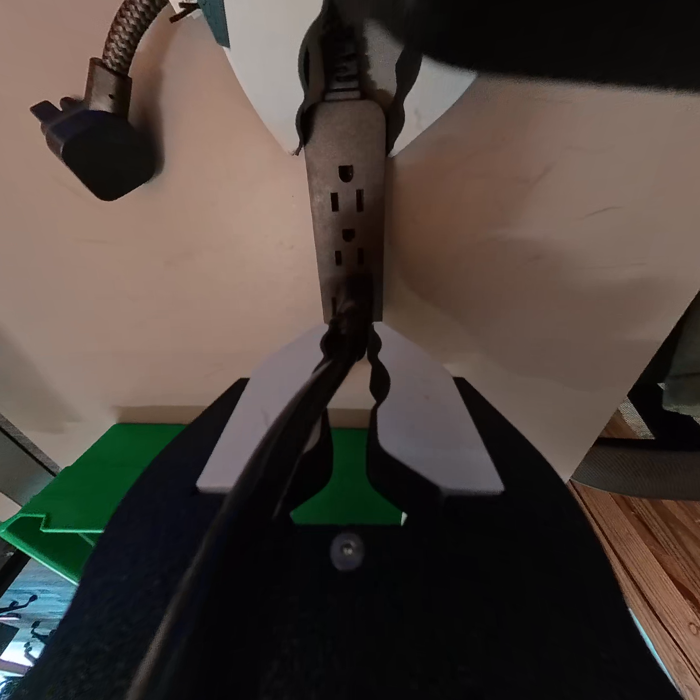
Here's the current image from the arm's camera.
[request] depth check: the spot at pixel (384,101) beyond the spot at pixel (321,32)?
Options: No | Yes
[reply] Yes
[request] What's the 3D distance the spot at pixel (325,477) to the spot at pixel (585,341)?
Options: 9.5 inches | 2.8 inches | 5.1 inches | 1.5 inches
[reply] 9.5 inches
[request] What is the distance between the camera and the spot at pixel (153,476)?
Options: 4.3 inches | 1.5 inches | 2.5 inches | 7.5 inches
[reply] 2.5 inches
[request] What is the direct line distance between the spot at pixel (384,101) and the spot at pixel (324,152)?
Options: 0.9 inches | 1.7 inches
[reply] 1.7 inches
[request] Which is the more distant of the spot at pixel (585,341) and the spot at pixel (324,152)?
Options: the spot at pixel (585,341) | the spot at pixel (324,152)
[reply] the spot at pixel (585,341)
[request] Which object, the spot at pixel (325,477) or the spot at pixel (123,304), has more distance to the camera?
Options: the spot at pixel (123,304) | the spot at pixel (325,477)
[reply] the spot at pixel (123,304)
